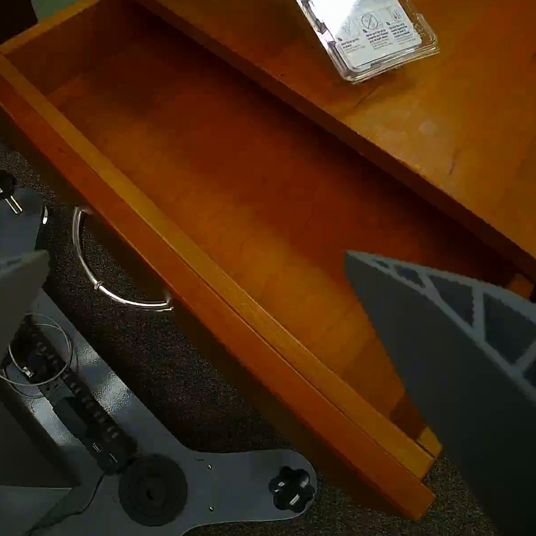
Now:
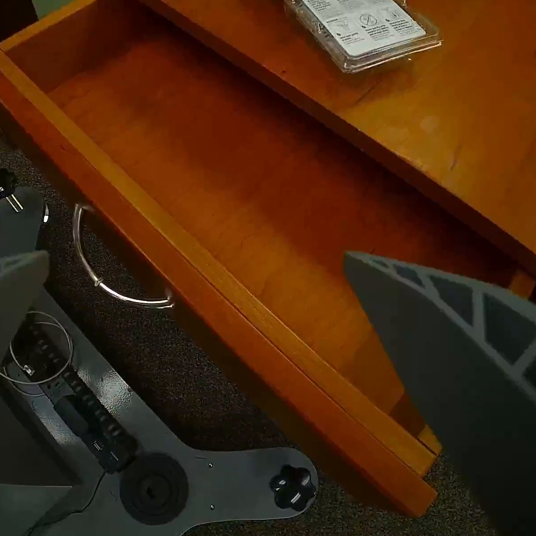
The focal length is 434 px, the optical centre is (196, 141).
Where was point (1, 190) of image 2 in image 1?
[0, 192]
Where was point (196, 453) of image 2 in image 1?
[194, 455]
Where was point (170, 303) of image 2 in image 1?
[169, 305]
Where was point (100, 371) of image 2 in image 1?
[99, 373]
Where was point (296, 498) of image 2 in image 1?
[294, 500]
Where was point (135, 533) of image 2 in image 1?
[134, 535]
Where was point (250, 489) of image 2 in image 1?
[249, 490]
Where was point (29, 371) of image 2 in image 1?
[28, 373]
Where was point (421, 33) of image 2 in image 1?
[419, 41]
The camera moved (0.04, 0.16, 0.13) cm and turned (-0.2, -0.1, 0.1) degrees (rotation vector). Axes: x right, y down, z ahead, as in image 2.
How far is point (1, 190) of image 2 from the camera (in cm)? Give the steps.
In image 1: (0, 192)
Lens distortion: small
Without the rotation = (0, 192) rotated by (0.2, 0.1, -0.1) degrees = (1, 191)
Disparity in y = 191 - 190 = 1 px, too small to triangulate
Depth ≈ 76.5 cm
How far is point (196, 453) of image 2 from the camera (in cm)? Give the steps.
In image 1: (194, 455)
Lens distortion: too large to triangulate
Depth ≈ 59.3 cm
